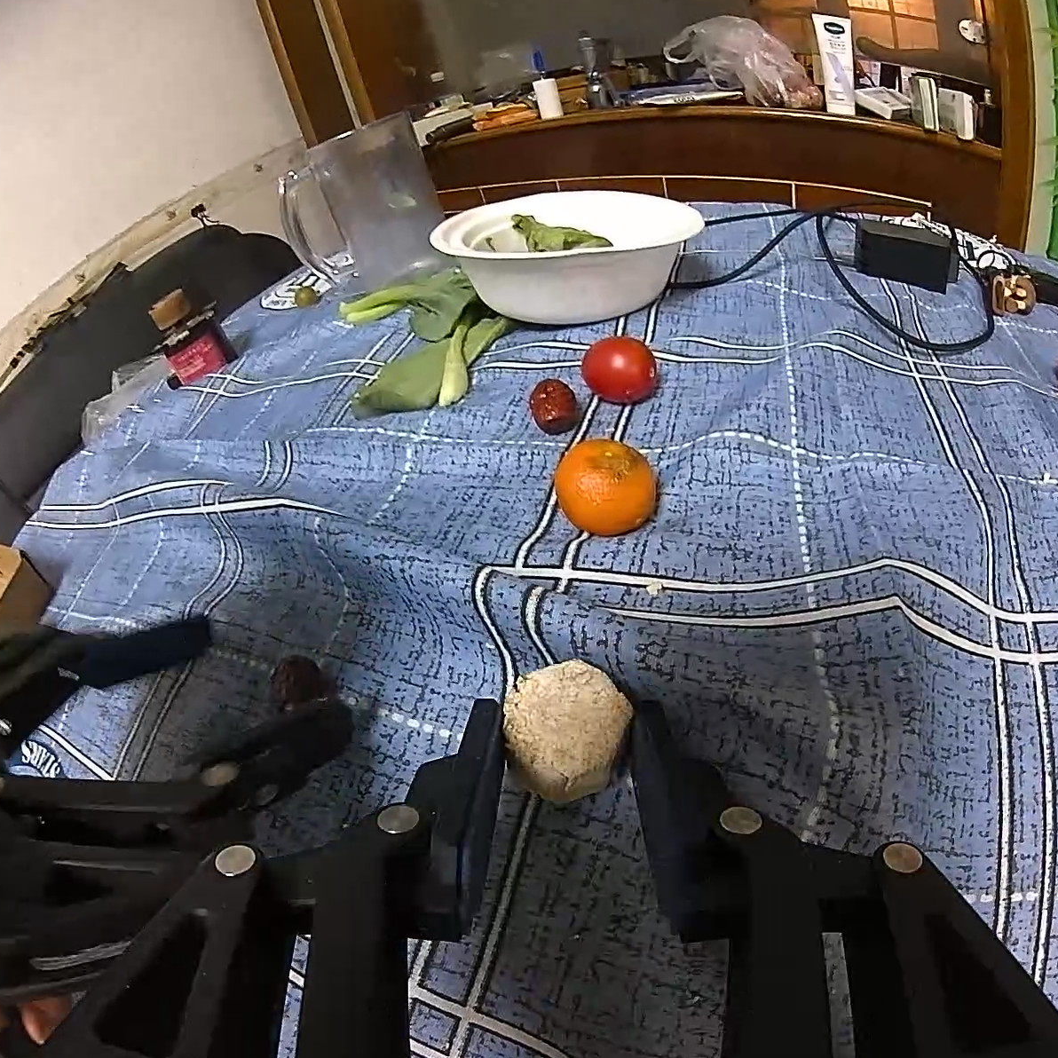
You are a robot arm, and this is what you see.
Grasp planning: width of the red tomato in millimeters? Roughly is fine.
31 millimetres.
Give me the depth of the red tomato. Give it in millimeters. Roughly is fine.
212 millimetres.
Please report the distance between the lens and the small dark fruit seen at (551, 399). Give it in millimeters. Roughly is fine.
214 millimetres.
